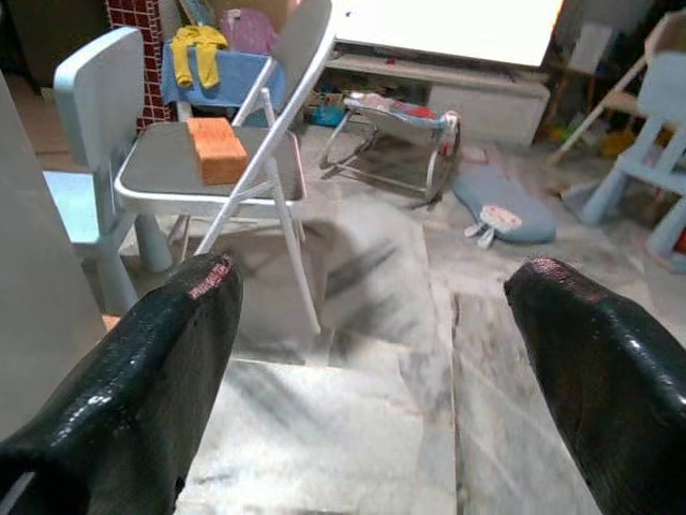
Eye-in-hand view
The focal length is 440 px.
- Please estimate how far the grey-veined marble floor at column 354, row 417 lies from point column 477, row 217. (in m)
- 0.949 m
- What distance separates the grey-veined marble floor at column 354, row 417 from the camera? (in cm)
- 93.6 cm
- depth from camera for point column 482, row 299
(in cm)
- 128.7 cm
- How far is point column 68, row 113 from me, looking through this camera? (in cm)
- 66.9 cm
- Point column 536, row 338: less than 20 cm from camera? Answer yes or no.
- Yes
